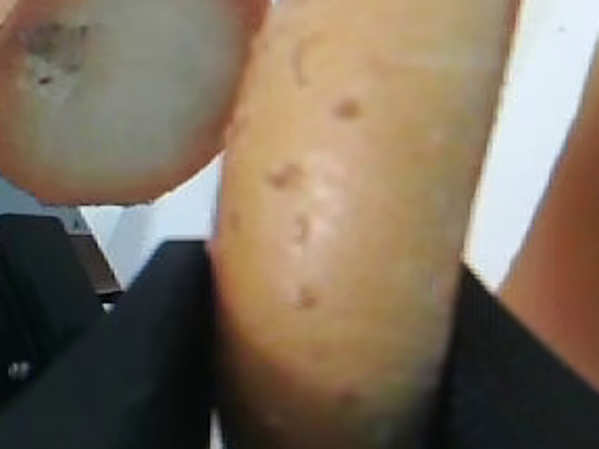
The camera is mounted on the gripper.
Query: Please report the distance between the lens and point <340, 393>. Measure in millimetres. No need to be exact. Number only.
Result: 93
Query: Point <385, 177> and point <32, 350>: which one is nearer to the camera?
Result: point <385, 177>
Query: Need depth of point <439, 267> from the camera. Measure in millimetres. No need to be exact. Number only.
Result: 93
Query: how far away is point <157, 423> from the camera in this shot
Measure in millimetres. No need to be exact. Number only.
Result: 87
